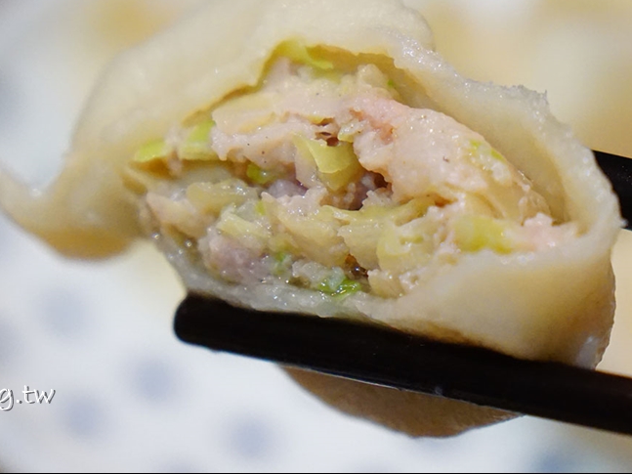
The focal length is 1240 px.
Give me the depth of the bitten dumpling at pixel (x=343, y=184). (in cm)
9.7

Could you estimate how far the point at (x=359, y=25) is from the camera, in cm?
9.9

How far does the camera sit from the point at (x=339, y=68), in cm?
10.0

